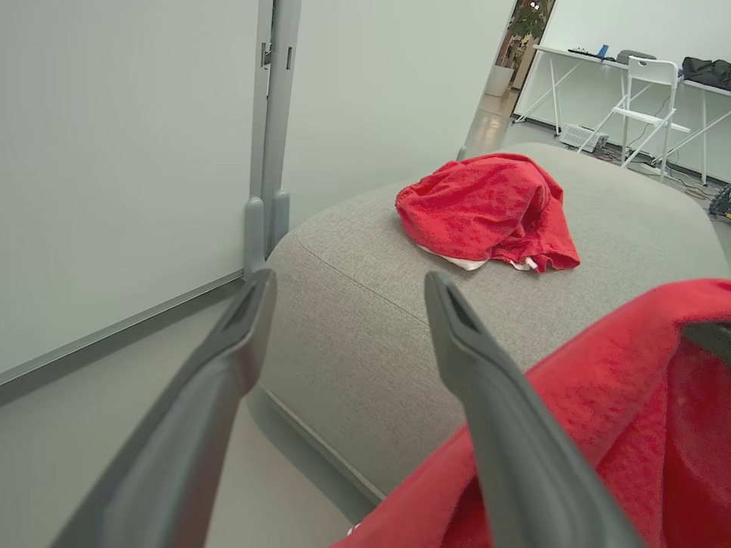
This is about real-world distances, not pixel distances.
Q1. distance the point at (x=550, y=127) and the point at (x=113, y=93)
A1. 379.5 centimetres

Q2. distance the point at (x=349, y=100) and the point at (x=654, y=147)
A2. 295.5 centimetres

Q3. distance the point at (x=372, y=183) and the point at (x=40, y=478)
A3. 87.0 centimetres

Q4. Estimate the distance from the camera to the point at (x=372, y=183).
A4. 99.5 centimetres

